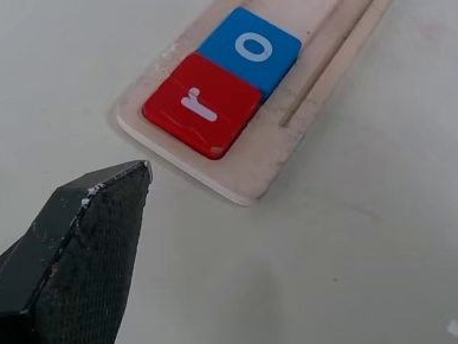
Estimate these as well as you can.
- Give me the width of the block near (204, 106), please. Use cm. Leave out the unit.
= 3.2
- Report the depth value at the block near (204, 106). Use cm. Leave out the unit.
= 16.0
